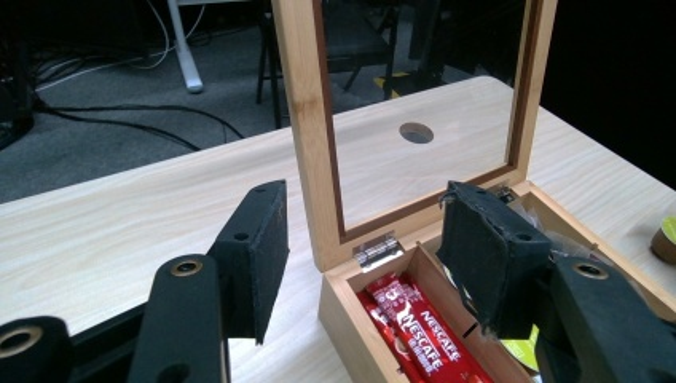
**Question:** Determine whether the spot at pixel (370, 67) or the spot at pixel (228, 74) is closer to the camera.
1. the spot at pixel (370, 67)
2. the spot at pixel (228, 74)
**Answer:** 1

**Question:** Depth to the red Nescafe sticks at (418, 331), please.
1. 583 millimeters
2. 242 millimeters
3. 905 millimeters
4. 376 millimeters
**Answer:** 2

**Question:** Could you tell me how far apart the red Nescafe sticks at (418, 331) and the spot at pixel (239, 58) really are?
1. 263 millimeters
2. 510 millimeters
3. 1924 millimeters
4. 991 millimeters
**Answer:** 3

**Question:** Let me know the depth of the spot at pixel (239, 58).
1. 890 millimeters
2. 1878 millimeters
**Answer:** 2

**Question:** So how far away from us is the spot at pixel (220, 32) in this picture?
1. 5884 millimeters
2. 2069 millimeters
3. 3489 millimeters
**Answer:** 2

**Question:** Depth of the spot at pixel (23, 283) from the viewer?
1. 81 millimeters
2. 155 millimeters
3. 42 millimeters
4. 297 millimeters
**Answer:** 4

**Question:** distance from camera to the spot at pixel (364, 364)?
1. 232 millimeters
2. 122 millimeters
**Answer:** 1

